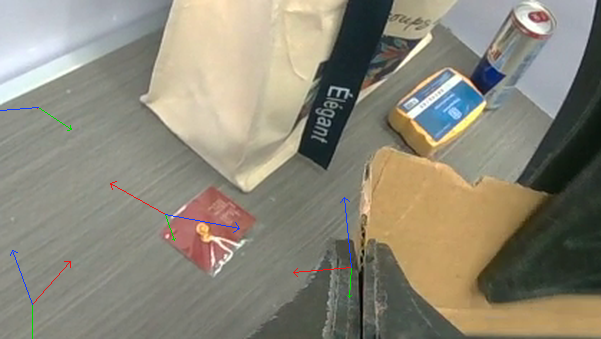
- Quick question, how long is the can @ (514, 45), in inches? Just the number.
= 4.8
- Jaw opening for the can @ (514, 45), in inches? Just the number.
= 1.9
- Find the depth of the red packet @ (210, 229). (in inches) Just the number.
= 20.7
